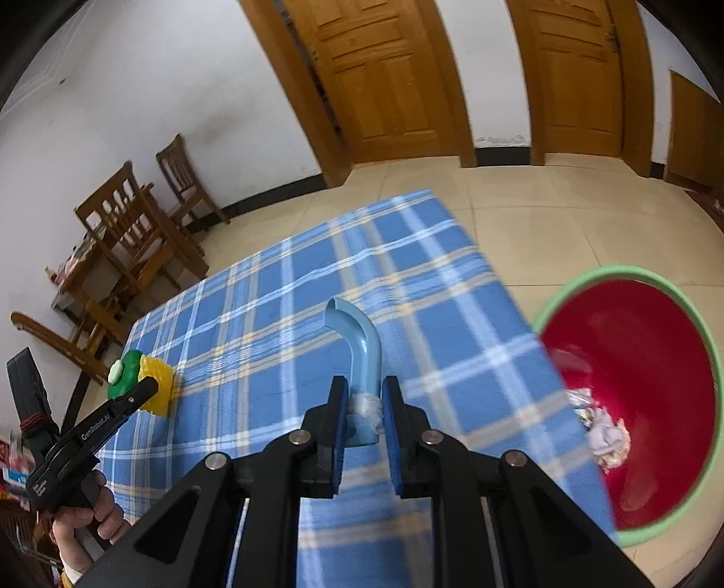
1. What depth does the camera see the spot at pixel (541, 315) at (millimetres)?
207mm
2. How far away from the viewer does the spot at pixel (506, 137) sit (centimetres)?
119.9cm
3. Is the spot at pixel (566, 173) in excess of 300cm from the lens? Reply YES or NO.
NO
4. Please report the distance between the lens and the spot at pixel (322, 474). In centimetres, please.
6.9cm
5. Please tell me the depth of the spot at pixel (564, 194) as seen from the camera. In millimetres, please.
1043mm
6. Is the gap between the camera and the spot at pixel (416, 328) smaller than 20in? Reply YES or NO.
YES
